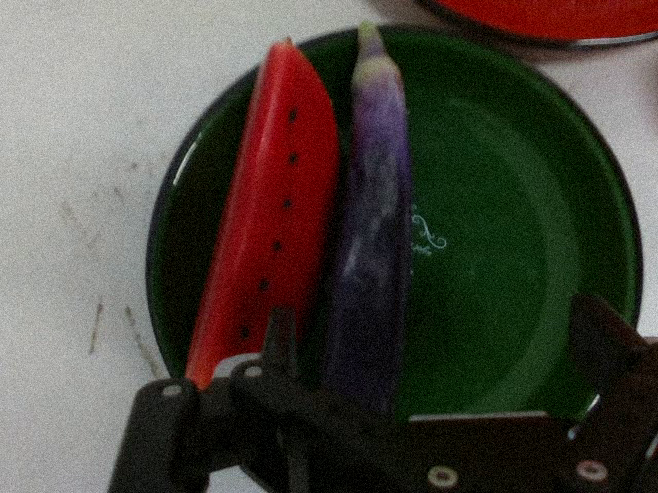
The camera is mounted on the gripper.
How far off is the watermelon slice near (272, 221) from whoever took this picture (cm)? 25.0 cm
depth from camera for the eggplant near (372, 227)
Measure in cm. 25.9 cm
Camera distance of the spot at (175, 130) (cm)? 32.4 cm
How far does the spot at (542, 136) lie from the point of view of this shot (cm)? 28.7 cm
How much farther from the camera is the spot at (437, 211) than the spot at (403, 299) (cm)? 4.1 cm
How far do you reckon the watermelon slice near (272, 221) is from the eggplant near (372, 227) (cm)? 4.2 cm
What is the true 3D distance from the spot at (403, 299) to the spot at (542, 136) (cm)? 10.2 cm
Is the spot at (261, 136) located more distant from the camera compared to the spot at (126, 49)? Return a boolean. false
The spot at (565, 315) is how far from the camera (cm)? 29.0 cm
